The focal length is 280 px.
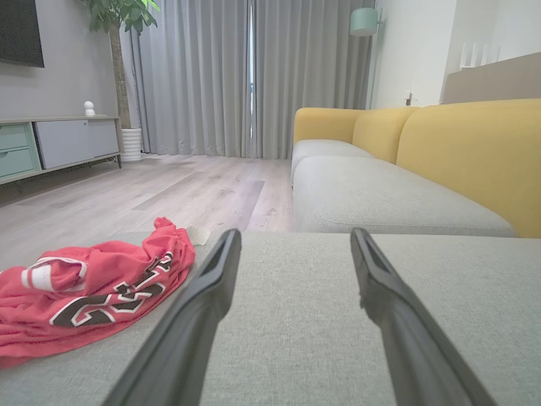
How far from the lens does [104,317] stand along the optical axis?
0.26 meters

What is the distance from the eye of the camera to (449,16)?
164.7cm

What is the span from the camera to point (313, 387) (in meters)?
0.20

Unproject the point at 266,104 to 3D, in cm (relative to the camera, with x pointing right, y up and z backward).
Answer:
(-3.9, 127.8, -364.9)

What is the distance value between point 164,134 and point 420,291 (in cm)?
398.4

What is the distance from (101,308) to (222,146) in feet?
12.13

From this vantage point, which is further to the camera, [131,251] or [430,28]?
[430,28]

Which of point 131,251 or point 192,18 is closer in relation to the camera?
point 131,251

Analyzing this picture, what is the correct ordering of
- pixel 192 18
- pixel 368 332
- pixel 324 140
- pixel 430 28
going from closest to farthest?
pixel 368 332, pixel 430 28, pixel 324 140, pixel 192 18

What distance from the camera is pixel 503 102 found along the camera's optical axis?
0.89 m

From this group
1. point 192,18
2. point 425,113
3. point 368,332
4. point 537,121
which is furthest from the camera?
point 192,18

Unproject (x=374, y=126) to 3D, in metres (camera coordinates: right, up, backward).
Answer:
(0.805, 0.591, -2.087)

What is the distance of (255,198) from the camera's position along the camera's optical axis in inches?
78.90

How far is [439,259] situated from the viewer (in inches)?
15.05

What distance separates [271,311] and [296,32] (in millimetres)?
3819

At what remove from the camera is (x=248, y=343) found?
9.63 inches

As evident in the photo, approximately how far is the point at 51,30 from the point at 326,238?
3.10m

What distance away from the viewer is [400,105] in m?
2.38

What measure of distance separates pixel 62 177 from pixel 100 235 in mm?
1445

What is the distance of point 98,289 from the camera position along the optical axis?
0.28 meters

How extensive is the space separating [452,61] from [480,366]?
202.5cm

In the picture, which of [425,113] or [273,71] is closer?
[425,113]

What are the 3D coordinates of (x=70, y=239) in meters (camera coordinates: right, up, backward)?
(-0.925, -0.170, -1.325)
